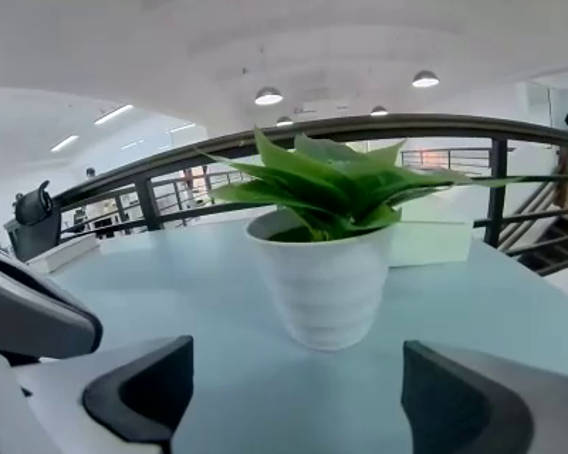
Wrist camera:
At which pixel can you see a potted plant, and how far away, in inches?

(320, 277), 4.8 inches

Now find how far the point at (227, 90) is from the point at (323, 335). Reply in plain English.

I get 247.1 inches.

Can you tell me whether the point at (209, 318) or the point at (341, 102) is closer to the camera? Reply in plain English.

The point at (209, 318) is closest.

